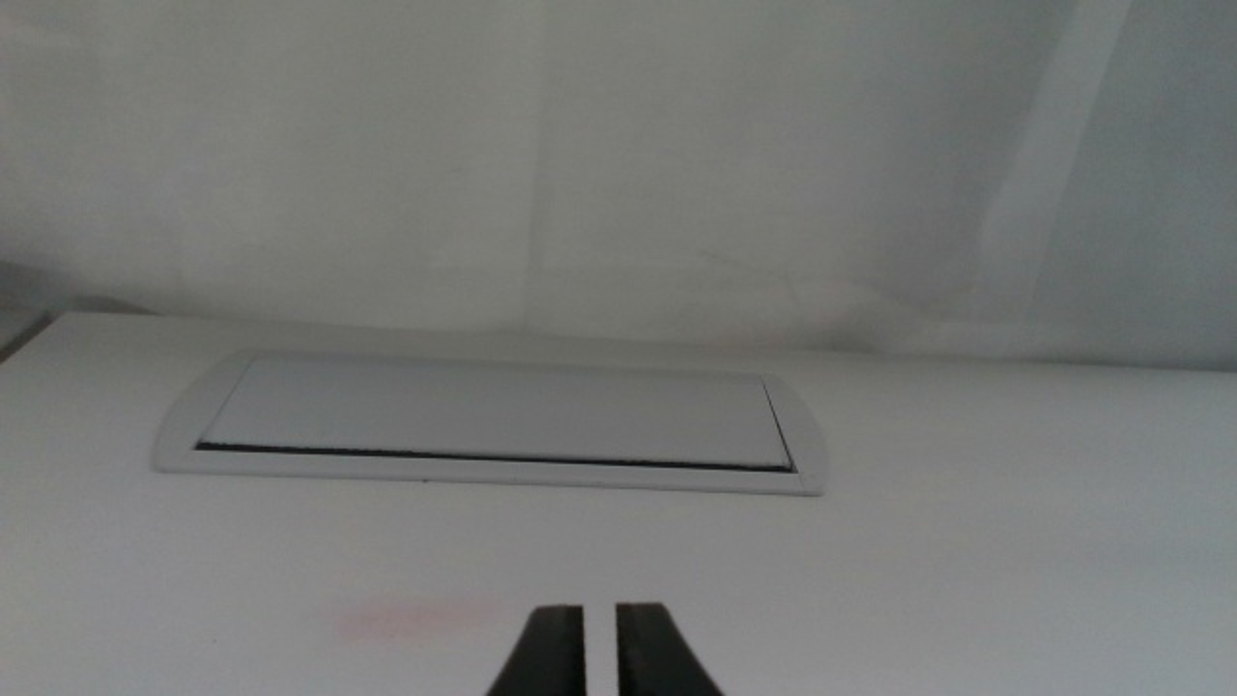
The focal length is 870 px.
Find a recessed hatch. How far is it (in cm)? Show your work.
Position in the image: (290, 414)
Edges: (172, 410), (817, 432)
Size in the image = sqrt((817 - 172)**2 + (432 - 410)**2) = 645 px
Physical size ~ 34.4 cm
Distance from the camera = focal length * physical size / size in the image = 870 * 34.4 / 645 = 46.4 cm
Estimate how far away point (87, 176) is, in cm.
51.2
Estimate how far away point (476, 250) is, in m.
0.54
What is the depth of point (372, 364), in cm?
51.4
